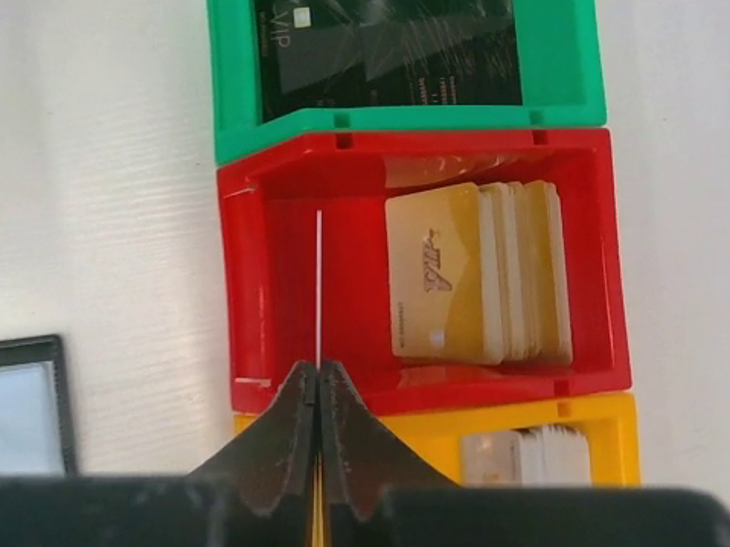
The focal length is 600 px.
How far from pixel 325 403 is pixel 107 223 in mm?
238

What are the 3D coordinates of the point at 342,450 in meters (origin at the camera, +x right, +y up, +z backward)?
(-0.004, -0.027, -0.089)

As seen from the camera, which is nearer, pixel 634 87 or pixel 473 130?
pixel 473 130

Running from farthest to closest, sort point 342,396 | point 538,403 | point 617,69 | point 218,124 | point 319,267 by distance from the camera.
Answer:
point 617,69
point 319,267
point 218,124
point 538,403
point 342,396

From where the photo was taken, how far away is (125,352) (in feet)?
0.991

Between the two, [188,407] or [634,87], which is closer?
[188,407]

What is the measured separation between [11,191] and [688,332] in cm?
39.3

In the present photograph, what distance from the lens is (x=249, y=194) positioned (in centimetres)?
28.0

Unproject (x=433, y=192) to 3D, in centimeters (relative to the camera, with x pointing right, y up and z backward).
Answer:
(3.5, 4.2, -31.9)

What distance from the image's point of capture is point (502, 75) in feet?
1.117

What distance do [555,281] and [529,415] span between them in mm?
75

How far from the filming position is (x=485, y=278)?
0.305 meters

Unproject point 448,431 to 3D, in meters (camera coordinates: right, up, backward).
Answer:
(0.036, -0.068, -0.254)

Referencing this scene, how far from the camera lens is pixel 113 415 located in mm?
298

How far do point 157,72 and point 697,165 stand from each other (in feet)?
1.064

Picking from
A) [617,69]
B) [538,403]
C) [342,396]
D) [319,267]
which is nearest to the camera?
[342,396]

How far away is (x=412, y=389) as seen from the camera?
0.836ft

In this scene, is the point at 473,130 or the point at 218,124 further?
the point at 218,124

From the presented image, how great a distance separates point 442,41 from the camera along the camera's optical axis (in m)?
0.335

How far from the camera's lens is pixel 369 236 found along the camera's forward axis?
1.092 ft

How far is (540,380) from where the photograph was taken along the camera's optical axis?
0.870 ft

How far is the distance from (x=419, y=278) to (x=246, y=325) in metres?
0.098

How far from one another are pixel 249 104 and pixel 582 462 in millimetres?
234
